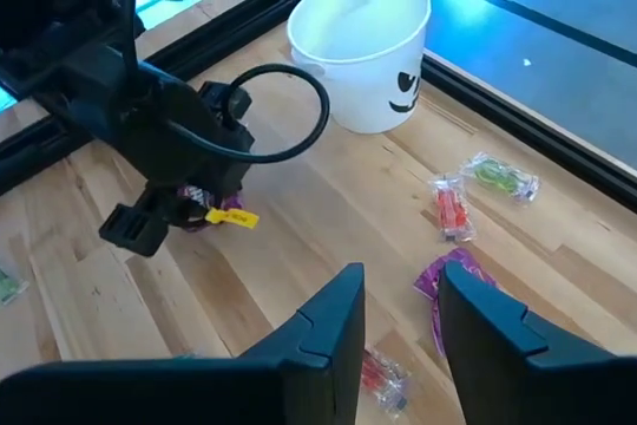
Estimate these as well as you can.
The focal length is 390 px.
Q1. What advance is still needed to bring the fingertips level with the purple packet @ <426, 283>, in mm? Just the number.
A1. 209

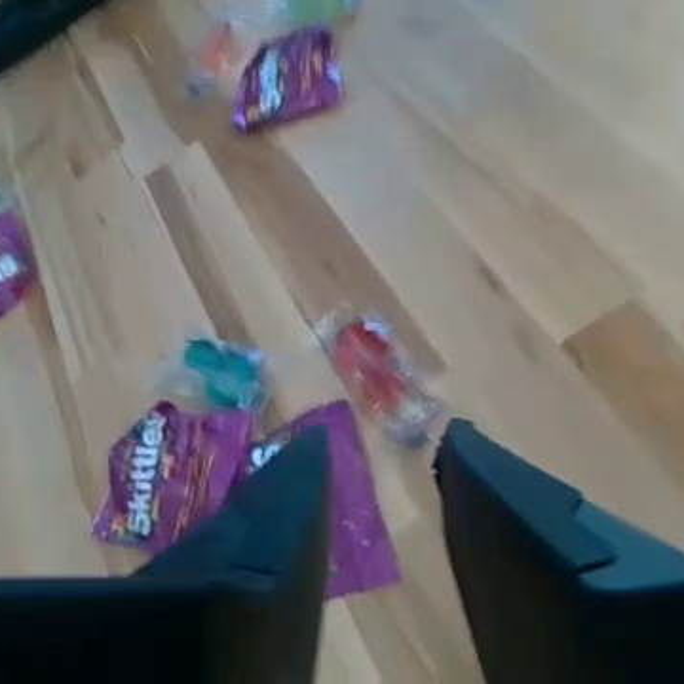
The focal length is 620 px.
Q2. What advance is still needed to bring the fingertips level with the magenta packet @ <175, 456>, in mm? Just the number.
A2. 162

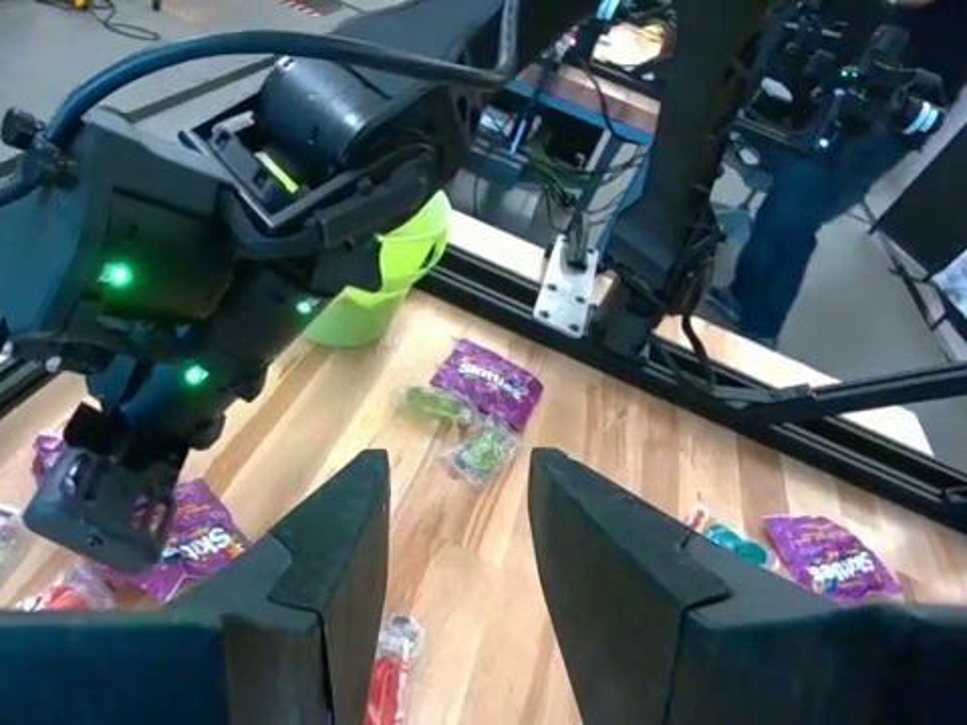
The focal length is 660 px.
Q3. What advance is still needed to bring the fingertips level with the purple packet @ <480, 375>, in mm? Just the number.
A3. 417

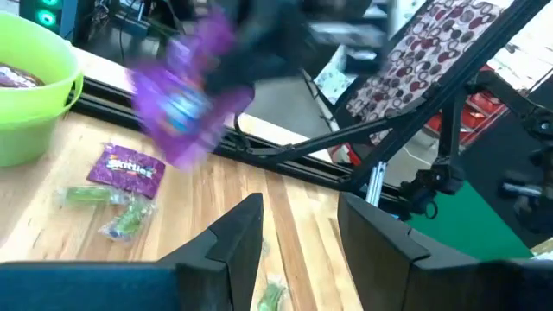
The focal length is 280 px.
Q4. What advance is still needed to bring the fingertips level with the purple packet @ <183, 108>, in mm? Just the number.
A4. 77

